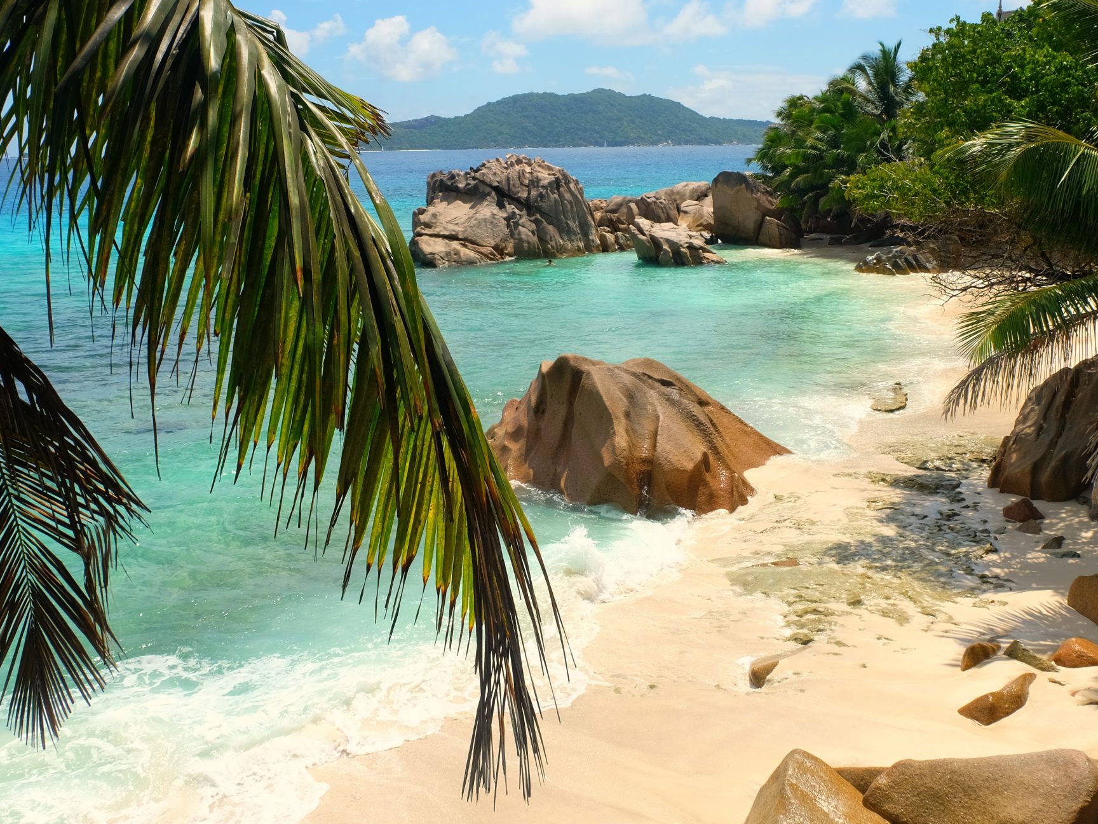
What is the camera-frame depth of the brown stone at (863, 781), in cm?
543.0
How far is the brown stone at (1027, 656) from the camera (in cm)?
752.0
